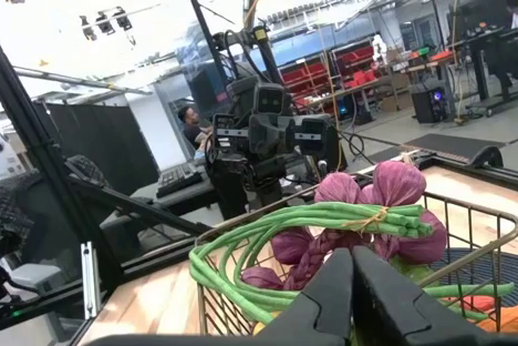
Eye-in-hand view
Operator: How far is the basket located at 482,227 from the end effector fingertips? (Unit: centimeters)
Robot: The fingertips are 40.3 cm from the basket located at 482,227.
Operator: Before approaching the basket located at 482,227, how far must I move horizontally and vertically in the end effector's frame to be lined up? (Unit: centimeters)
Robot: The in-plane displacement from the gripper axis to the basket located at 482,227 amounts to 20.2 cm right and 13.7 cm down.
